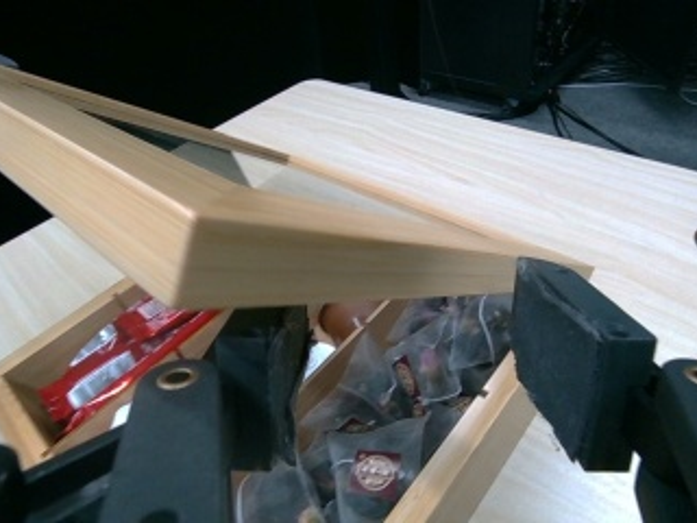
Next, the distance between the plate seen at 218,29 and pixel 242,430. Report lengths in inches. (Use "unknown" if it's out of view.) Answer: unknown
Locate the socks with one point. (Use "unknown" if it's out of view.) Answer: unknown
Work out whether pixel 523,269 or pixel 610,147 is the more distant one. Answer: Pixel 610,147.
